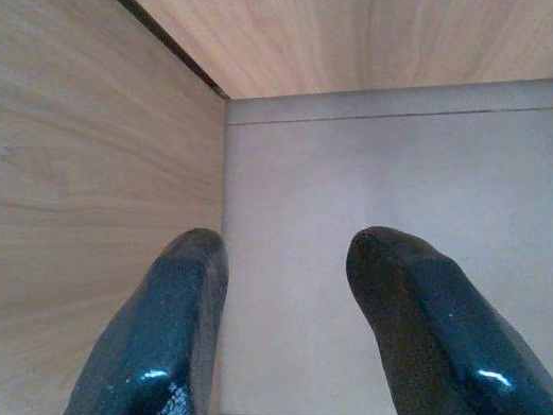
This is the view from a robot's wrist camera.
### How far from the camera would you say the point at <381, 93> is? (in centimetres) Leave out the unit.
68.3

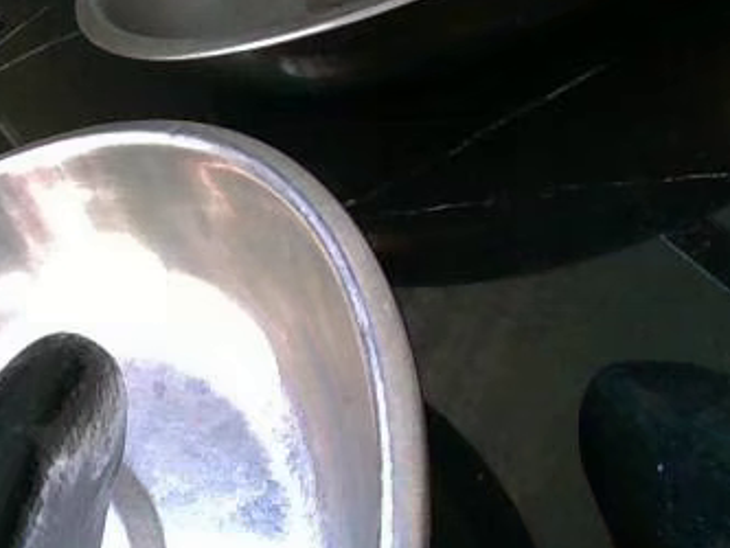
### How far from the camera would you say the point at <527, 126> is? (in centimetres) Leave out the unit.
16.4

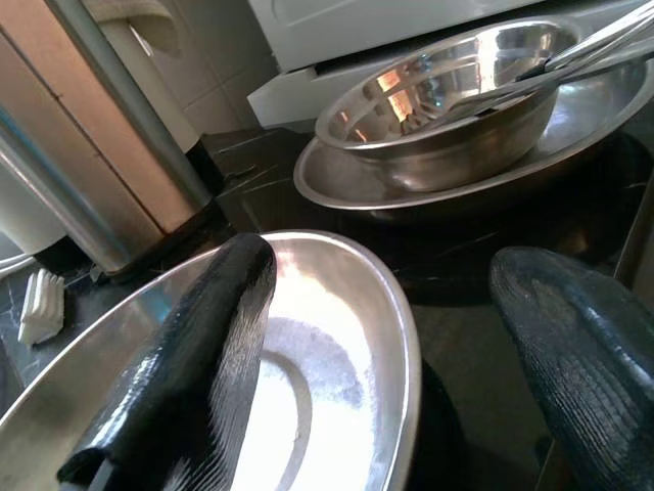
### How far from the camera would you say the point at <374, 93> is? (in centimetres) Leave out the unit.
25.8

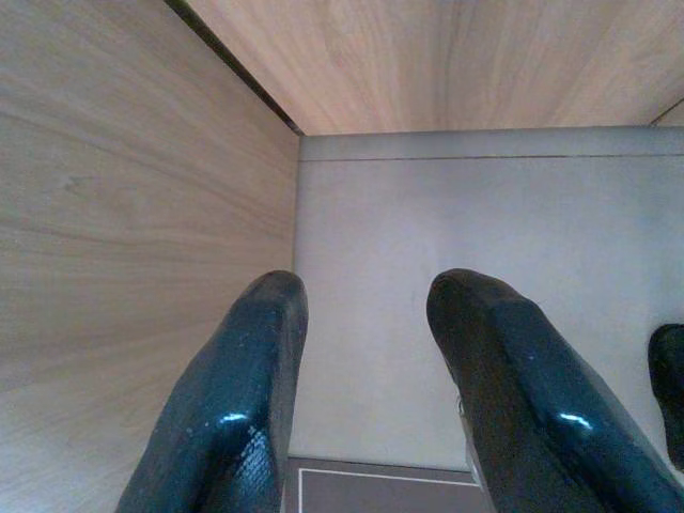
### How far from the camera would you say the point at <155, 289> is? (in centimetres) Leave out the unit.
36.5

